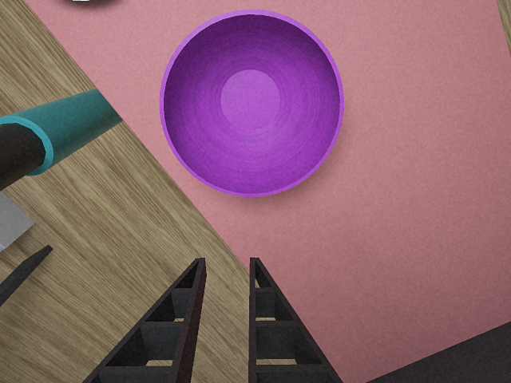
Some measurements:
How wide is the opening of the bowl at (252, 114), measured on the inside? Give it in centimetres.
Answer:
20.4 centimeters
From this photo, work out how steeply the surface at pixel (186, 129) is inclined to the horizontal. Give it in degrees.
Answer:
61°
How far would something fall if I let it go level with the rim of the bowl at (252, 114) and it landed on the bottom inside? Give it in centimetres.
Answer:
9.5 centimeters
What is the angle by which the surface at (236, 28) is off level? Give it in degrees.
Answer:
64°
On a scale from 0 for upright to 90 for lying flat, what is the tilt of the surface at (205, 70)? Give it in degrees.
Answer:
46°
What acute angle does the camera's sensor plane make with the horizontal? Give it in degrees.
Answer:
25°
